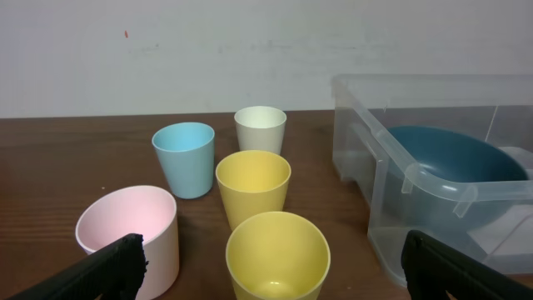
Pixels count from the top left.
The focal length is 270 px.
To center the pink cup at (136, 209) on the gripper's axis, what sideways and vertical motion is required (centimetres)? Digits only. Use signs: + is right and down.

[-12.6, 9.2]

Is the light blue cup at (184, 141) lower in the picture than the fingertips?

No.

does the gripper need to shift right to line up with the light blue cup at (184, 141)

No.

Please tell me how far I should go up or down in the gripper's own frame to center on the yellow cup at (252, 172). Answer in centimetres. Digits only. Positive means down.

9.0

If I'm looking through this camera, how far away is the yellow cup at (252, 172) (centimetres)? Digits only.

31.8

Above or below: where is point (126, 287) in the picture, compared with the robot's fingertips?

Below.

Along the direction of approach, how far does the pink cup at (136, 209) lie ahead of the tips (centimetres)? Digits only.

13.6

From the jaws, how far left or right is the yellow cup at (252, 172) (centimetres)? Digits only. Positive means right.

-1.8

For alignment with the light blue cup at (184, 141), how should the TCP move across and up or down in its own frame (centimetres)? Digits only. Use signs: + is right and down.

[-11.3, 7.7]

